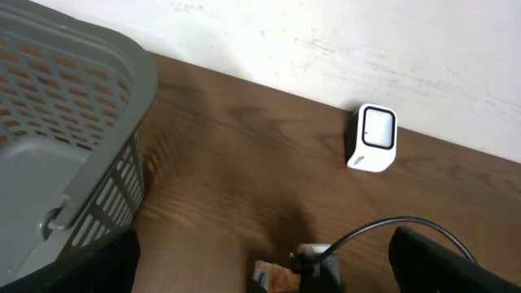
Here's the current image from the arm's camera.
For alignment with the grey plastic basket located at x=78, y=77, how much vertical motion in the tool frame does the gripper need?
Answer: up 0.009 m
